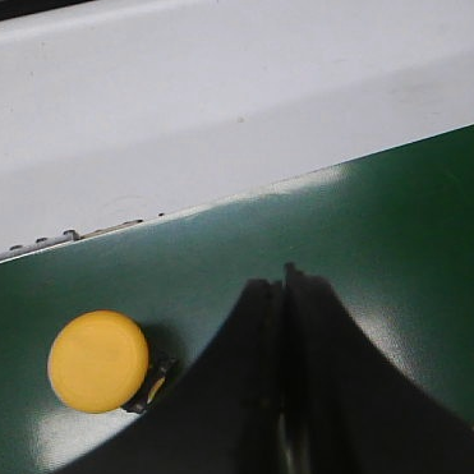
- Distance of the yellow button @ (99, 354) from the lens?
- ~280mm
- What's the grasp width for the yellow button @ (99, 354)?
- ~44mm
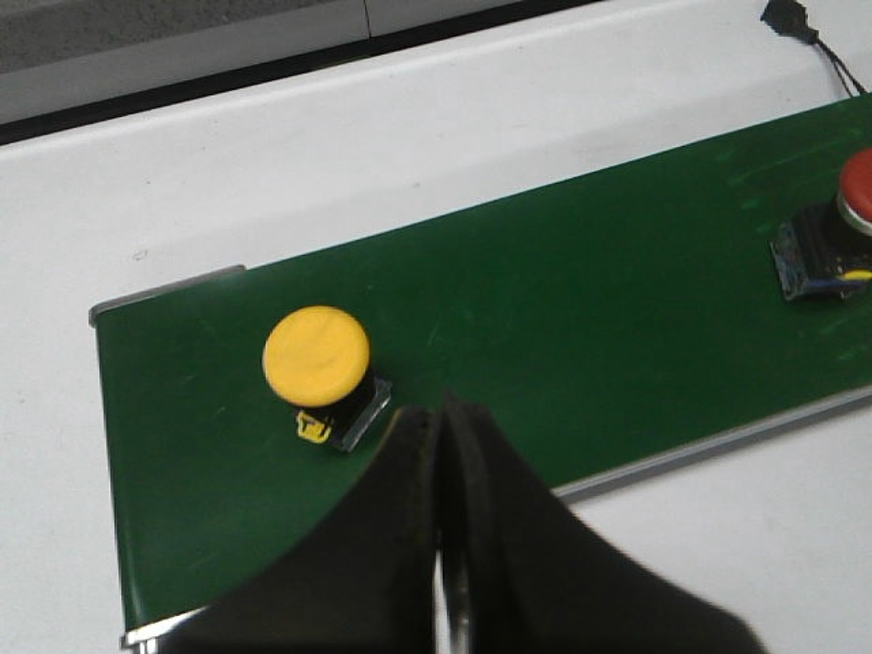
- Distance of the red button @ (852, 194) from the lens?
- ~277mm
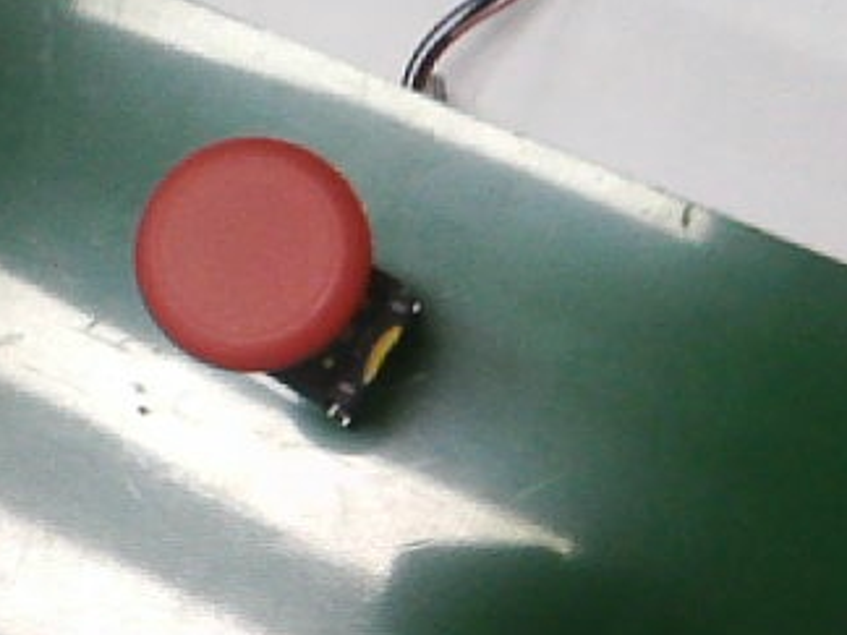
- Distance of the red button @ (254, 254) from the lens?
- ~183mm
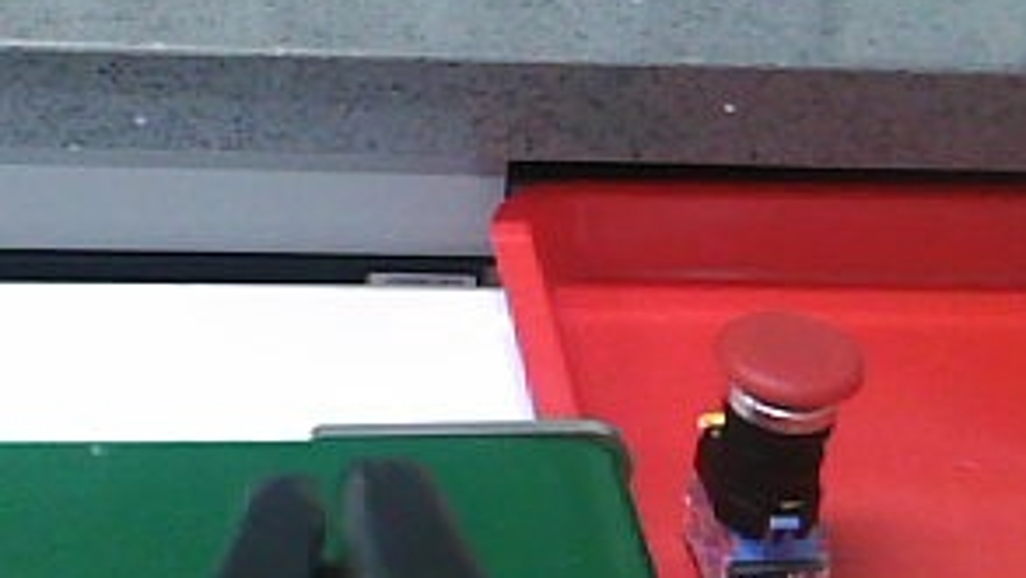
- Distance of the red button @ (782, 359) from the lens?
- ~454mm
